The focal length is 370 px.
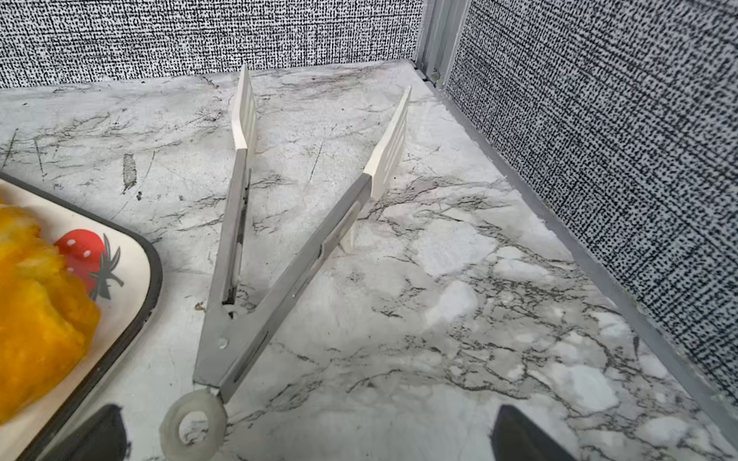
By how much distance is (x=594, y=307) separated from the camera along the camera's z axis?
24.1 centimetres

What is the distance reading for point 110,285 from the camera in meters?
0.193

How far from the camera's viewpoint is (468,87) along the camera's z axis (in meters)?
0.462

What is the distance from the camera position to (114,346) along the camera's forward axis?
0.160 meters

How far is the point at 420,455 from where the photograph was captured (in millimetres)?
171

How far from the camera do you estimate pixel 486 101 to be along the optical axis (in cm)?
43.3

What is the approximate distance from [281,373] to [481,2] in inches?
16.34

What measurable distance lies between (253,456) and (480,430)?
4.09 inches

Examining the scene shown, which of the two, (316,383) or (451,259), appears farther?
(451,259)

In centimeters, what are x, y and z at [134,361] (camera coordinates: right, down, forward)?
(-11.9, 6.3, 17.4)

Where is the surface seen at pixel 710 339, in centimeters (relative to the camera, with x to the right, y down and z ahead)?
(21.4, 6.4, 27.5)

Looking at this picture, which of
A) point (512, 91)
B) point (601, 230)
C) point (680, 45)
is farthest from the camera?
point (512, 91)

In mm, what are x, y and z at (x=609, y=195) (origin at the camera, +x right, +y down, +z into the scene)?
(184, -26, 320)

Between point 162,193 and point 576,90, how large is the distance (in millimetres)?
338

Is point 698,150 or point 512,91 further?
point 512,91

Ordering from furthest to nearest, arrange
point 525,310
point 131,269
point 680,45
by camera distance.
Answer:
point 680,45 > point 525,310 > point 131,269

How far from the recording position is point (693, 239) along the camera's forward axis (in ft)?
0.897

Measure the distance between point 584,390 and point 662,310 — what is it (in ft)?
0.452

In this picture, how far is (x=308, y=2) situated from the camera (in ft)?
1.330

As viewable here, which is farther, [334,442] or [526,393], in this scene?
[526,393]

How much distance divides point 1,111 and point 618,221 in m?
0.530

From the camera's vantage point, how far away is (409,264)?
0.242m

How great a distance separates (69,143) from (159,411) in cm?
23.7
